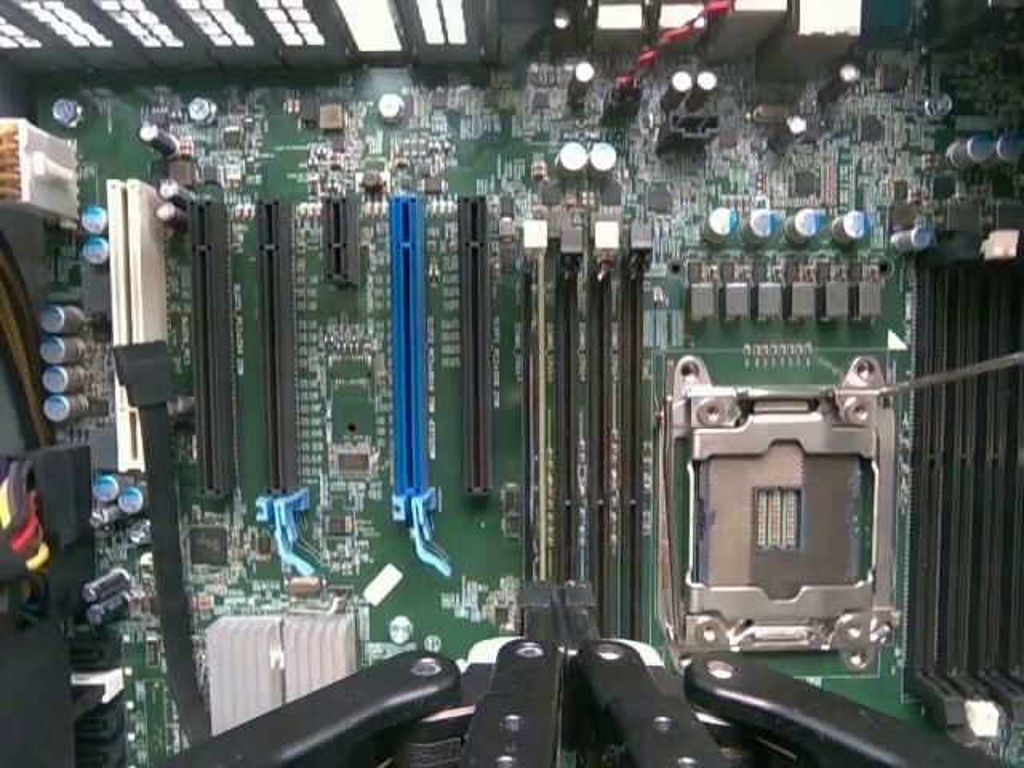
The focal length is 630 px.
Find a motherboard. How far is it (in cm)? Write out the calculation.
Pixel: (552, 319)
Opposite edges: (49, 396), (982, 395)
Size in pixels = sqrt((982 - 49)**2 + (396 - 395)**2) = 933 px
Physical size ~ 29.4 cm
Depth = focal length * physical size / size in pixels = 630 * 29.4 / 933 = 19.9 cm
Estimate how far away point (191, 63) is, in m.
0.192
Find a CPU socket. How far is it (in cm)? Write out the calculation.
Pixel: (776, 544)
Opposite edges: (779, 389), (779, 650)
Size in pixels = 650 - 389 = 261 px
Physical size ~ 8.4 cm
Depth = focal length * physical size / size in pixels = 630 * 8.4 / 261 = 20.3 cm
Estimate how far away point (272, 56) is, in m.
0.189
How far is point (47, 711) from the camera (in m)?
0.173
